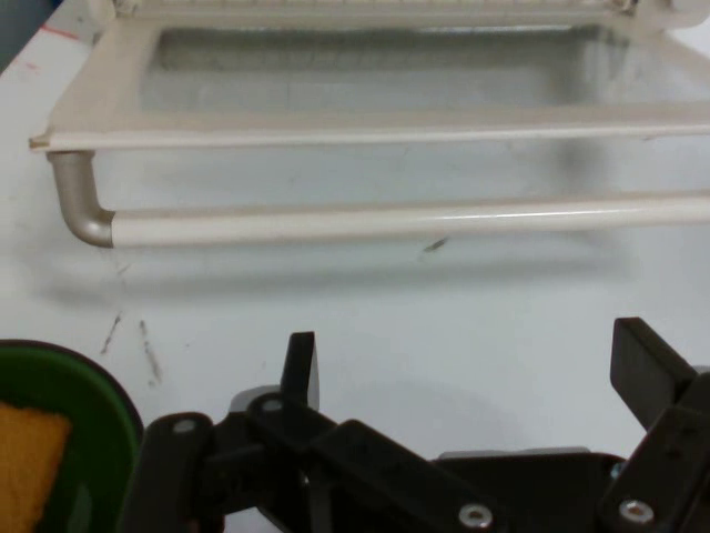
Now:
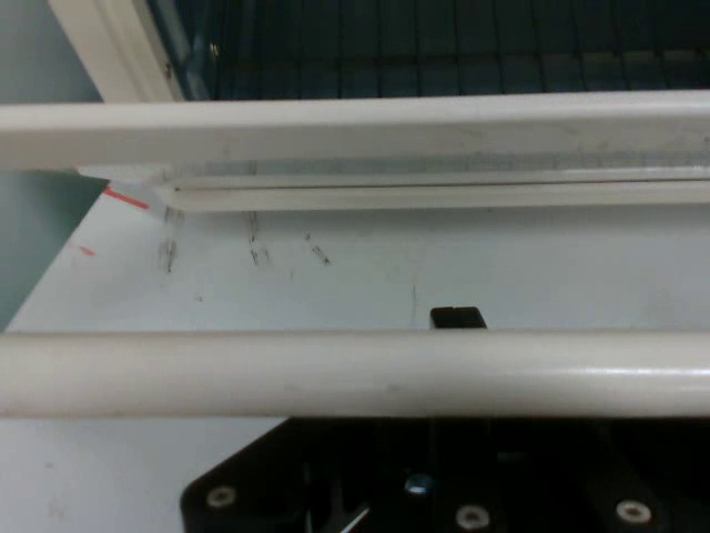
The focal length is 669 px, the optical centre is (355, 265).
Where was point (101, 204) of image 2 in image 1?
[39, 35]
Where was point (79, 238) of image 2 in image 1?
[23, 58]
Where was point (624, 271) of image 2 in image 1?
[435, 81]
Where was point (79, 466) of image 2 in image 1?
[37, 199]
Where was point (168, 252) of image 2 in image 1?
hidden
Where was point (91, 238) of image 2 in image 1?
[33, 58]
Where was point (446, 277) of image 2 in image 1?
[313, 83]
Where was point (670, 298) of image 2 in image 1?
[464, 96]
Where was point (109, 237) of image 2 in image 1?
[48, 56]
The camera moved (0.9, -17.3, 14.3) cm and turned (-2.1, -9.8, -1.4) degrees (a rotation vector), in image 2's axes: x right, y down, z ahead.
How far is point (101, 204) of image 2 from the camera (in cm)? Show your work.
Match in image 1: (39, 35)
Lens distortion: small
Without the rotation = (39, 35) rotated by (2.1, 9.8, 1.4) degrees = (172, 16)
Shift in y = 16 - 204 = -188 px
Pixels from centre = 16 - 265 = -249 px
Depth = (focal length * move down - pixels from centre * move ahead) / shift = (669 * (-17.3) - (-249) * 14.3) / (-188) = (-11573.7 - (-3560.7)) / (-188) = -8013 / (-188) = 42.6 cm
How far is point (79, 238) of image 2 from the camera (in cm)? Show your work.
Match in image 1: (23, 58)
Lens distortion: small
Without the rotation = (23, 58) rotated by (2.1, 9.8, 1.4) degrees = (158, 39)
Shift in y = 39 - 238 = -199 px
Pixels from centre = 39 - 265 = -226 px
Depth = (focal length * move down - pixels from centre * move ahead) / shift = (669 * (-17.3) - (-226) * 14.3) / (-199) = (-11573.7 - (-3231.8)) / (-199) = -8341.9 / (-199) = 41.9 cm
